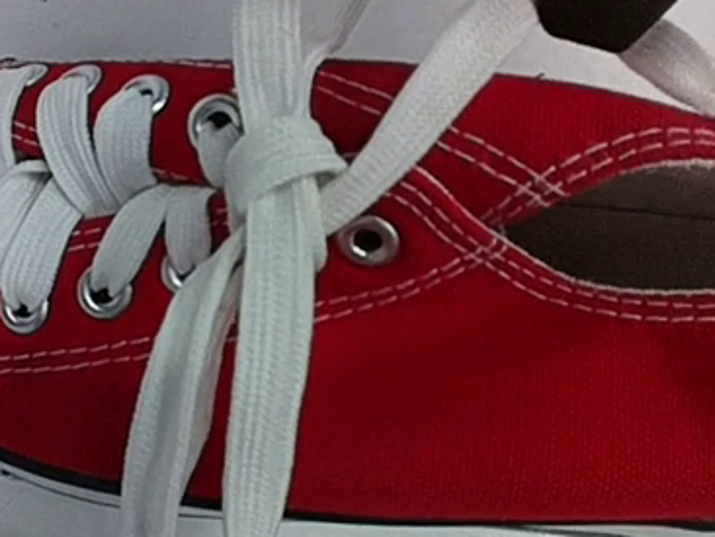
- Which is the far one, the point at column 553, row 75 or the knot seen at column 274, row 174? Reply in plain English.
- It's the point at column 553, row 75.
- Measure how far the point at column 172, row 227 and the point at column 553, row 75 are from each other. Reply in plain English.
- My estimate is 4.2 in.
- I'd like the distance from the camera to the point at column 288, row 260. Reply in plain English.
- Somewhere near 3.3 in.
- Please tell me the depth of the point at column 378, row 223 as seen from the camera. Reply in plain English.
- Depth: 3.8 in.
